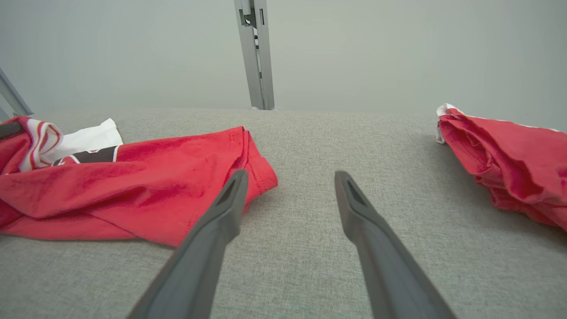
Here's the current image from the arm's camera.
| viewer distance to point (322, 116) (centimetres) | 35.0 |
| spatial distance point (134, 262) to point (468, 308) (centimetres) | 23.0 |
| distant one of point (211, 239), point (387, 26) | point (387, 26) |
